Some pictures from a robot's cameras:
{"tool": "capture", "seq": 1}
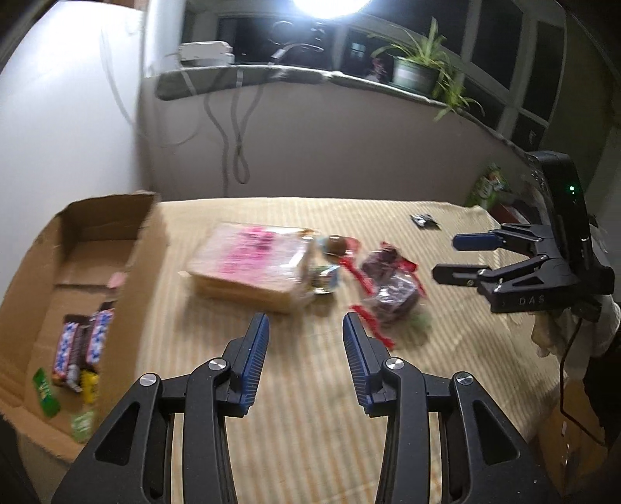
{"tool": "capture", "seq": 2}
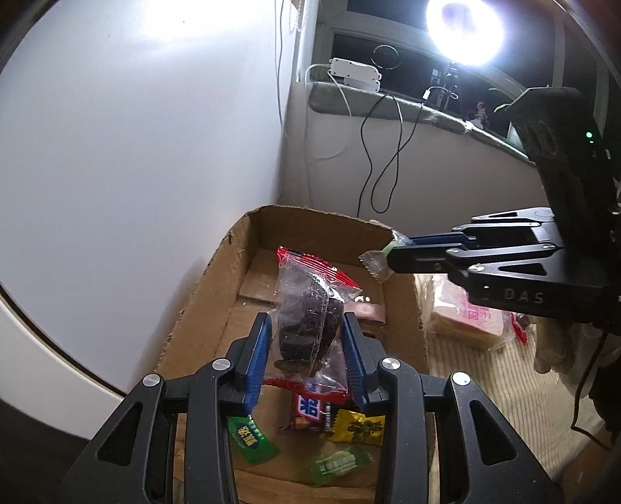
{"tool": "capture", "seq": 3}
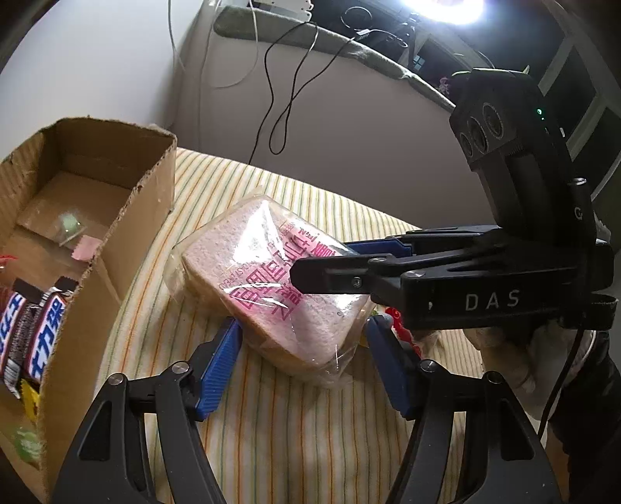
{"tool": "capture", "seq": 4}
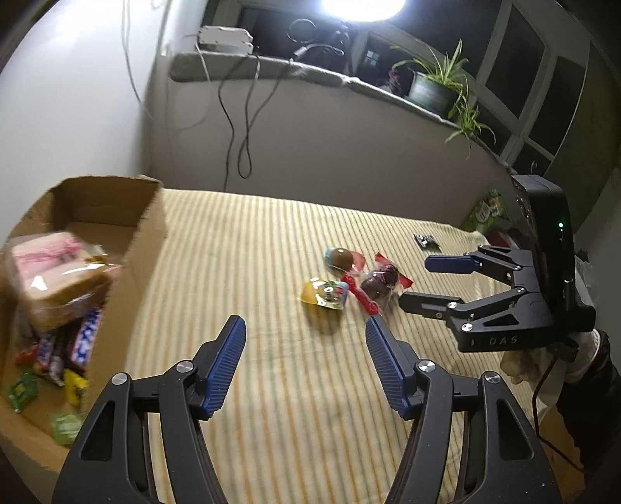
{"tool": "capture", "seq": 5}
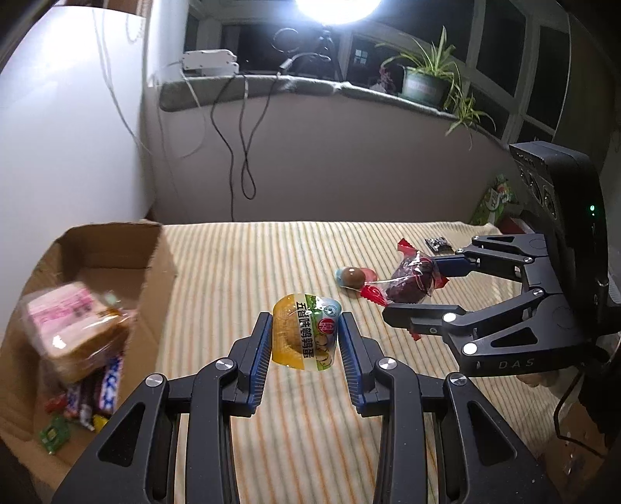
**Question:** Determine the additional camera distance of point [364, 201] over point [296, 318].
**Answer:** 23.3 inches

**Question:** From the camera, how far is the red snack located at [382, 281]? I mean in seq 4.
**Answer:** 9.2 inches

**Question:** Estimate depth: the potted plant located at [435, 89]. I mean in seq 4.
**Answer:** 20.1 inches

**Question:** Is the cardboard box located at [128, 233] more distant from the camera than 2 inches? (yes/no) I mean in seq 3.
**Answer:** Yes

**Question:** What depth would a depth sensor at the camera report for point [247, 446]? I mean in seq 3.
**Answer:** 4.0 inches

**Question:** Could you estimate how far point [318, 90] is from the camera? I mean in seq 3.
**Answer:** 16.5 inches

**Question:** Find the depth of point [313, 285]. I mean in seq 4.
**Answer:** 8.9 inches

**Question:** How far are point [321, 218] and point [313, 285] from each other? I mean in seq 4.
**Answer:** 5.0 inches

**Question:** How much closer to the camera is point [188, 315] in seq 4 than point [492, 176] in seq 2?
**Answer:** 13.5 inches

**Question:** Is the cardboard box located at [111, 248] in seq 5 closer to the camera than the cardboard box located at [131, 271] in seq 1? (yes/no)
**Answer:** No

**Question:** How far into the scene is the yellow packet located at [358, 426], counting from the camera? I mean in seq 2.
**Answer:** 5.6 inches

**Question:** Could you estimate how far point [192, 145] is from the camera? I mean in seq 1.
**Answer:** 20.8 inches

